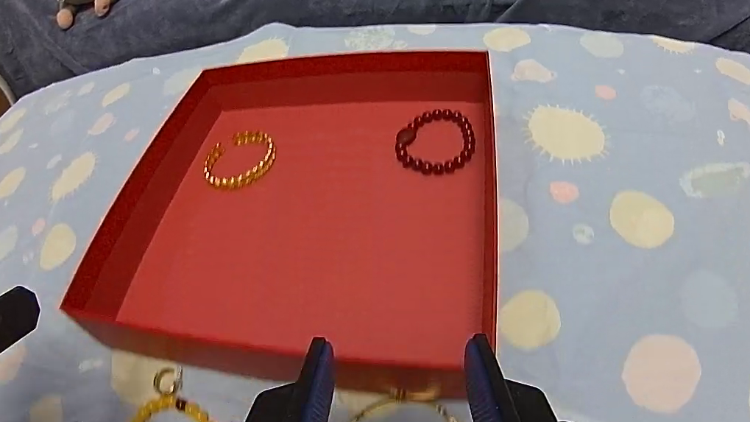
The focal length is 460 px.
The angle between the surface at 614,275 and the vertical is 90°.
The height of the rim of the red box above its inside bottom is 4.5 cm.
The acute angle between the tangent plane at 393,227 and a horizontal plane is 1°.
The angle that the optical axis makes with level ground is 49°.
